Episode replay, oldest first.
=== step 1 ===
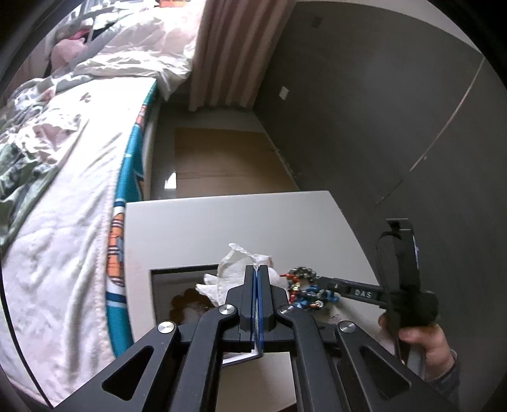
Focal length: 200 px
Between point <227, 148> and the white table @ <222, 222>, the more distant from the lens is point <227, 148>.
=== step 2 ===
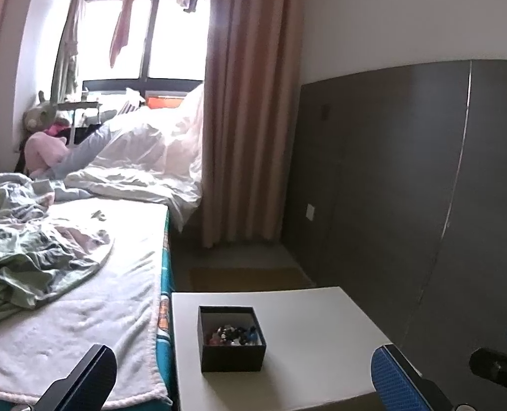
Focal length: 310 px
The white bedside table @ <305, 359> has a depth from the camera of 19.7 inches.
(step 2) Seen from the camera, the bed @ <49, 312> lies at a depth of 19.8 inches.
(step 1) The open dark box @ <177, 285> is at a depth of 8.4 inches.
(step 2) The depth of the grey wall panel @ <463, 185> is 30.6 inches.
